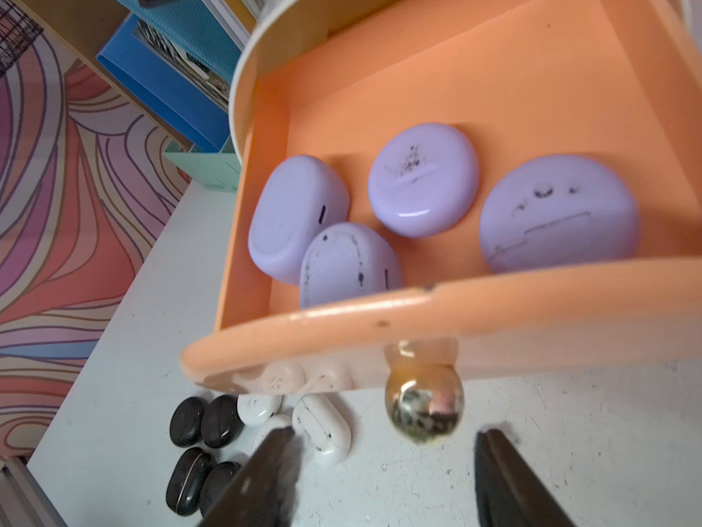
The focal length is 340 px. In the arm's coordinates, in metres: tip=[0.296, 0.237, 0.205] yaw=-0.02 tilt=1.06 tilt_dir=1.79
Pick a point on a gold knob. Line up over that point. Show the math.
Gold knob: at (422, 409)
Spot straight below the gripper: (498, 467)
Gap right in the picture ≈ 0.012 m, after correcting for the viewing angle (in raw pixels, the point is left of the landing spot)
Gap up in the picture ≈ 0.008 m
Picture right, in the arm's axes = (cos(yaw), sin(yaw)) = (cos(-0.02), sin(-0.02)) = (1.000, -0.020)
Picture up, in the arm's axes = (-sin(yaw), cos(yaw)) = (0.020, 1.000)
Move = gap right × picture right + gap up × picture up = 0.012 × (1.000, -0.020) + 0.008 × (0.020, 1.000) = (0.012, 0.008) m
New position = tip + move = (0.296, 0.237) + (0.012, 0.008) = (0.308, 0.245) m
Distance to move = √(0.012² + 0.008²) = 0.014 m
Already lined up (within 0.02 m)? 0.014 < 0.02, so yes
